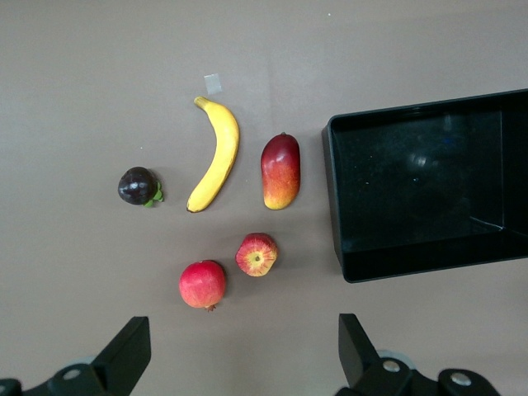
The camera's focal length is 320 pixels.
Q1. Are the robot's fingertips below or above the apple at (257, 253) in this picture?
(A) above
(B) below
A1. B

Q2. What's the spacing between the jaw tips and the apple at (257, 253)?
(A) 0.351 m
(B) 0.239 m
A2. A

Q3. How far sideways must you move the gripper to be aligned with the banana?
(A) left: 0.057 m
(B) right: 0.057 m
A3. A

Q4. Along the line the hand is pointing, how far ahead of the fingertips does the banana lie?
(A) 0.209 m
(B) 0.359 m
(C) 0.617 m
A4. B

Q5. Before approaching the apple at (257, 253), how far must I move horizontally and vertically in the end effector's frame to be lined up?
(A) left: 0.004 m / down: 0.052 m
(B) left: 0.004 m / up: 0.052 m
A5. A

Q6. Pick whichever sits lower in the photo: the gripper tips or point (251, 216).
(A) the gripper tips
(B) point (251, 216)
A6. A

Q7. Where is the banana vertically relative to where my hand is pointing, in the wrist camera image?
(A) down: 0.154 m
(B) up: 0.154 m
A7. B

